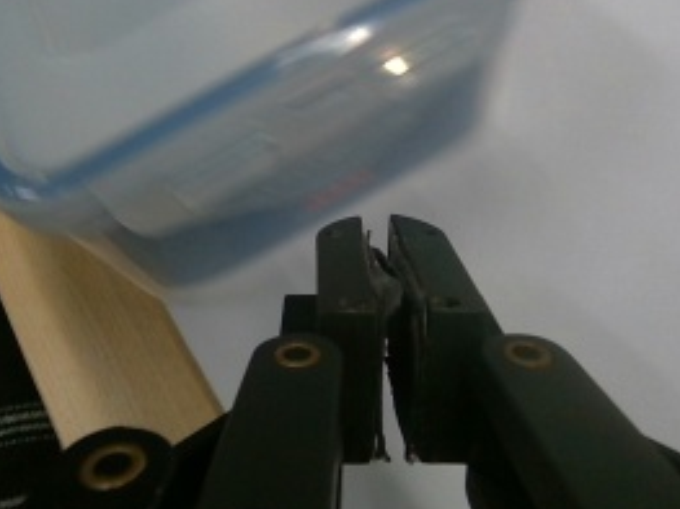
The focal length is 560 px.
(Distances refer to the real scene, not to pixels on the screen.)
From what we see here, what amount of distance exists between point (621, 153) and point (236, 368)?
120 millimetres

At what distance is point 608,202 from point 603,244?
0.012 metres

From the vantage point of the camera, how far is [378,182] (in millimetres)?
163

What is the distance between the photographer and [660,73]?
165mm

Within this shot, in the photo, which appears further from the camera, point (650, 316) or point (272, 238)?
point (272, 238)

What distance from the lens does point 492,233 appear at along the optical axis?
0.500 ft

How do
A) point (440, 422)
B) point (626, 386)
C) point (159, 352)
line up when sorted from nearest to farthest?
point (440, 422), point (626, 386), point (159, 352)

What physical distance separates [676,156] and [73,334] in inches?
6.92

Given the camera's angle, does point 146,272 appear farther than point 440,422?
Yes

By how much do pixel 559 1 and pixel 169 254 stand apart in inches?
5.81

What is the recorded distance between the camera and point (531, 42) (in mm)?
175

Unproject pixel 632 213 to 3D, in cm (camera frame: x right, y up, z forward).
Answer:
(7.7, 1.1, 15.0)

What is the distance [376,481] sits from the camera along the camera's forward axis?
134 mm

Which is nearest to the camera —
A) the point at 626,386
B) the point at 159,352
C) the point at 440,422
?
the point at 440,422

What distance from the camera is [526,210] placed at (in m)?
0.154

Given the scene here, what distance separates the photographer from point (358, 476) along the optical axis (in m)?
0.135

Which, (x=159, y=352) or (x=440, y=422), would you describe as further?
(x=159, y=352)

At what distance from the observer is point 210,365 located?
0.149 m

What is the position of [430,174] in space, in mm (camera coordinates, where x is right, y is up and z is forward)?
(26, 23, 162)

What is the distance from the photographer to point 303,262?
15.7 centimetres

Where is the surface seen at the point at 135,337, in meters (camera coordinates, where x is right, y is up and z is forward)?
(-0.057, -0.023, 0.157)

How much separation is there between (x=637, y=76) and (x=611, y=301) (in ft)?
0.235
